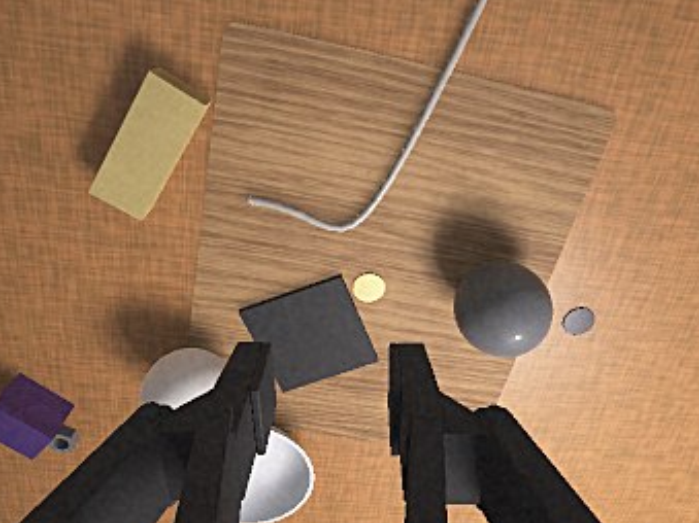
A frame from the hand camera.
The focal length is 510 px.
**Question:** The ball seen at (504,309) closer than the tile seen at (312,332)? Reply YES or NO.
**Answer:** YES

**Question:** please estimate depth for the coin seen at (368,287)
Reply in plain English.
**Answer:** Roughly 38.6 cm.

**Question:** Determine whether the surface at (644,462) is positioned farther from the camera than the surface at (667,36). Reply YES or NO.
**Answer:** YES

